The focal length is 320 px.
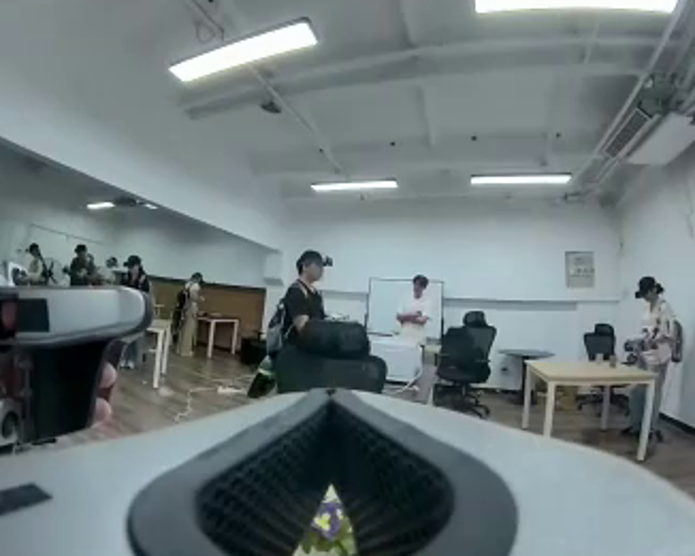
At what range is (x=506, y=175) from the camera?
11.994 ft

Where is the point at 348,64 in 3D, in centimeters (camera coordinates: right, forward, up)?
(3.1, 272.7, 207.9)

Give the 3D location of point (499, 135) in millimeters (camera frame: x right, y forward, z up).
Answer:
(2057, 3797, 1846)

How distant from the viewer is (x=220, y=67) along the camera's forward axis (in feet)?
6.457

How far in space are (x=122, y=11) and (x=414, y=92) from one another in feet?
10.580

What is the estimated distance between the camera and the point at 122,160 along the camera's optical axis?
9.369 feet

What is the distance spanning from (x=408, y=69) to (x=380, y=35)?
0.427 metres

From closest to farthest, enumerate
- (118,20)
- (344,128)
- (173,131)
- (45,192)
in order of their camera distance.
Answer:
(118,20), (173,131), (344,128), (45,192)

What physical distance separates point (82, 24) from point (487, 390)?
701.0cm

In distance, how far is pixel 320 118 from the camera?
12.745ft

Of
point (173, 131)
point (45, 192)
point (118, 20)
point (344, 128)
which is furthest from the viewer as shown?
point (45, 192)

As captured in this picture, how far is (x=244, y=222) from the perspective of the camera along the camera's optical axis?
5017mm

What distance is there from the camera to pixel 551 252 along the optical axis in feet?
15.209

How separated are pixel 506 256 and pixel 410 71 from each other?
331.7 cm

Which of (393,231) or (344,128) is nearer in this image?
(344,128)

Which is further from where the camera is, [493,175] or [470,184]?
[470,184]

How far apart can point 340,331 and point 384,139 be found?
3.555 meters

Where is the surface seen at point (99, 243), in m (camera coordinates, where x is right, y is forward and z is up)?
(-4.853, 5.261, 0.543)

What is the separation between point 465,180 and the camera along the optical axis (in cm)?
488.6

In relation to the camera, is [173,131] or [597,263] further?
[597,263]

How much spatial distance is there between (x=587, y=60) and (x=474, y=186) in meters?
2.777

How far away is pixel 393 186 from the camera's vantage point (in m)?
4.143

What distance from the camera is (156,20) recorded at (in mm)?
2214
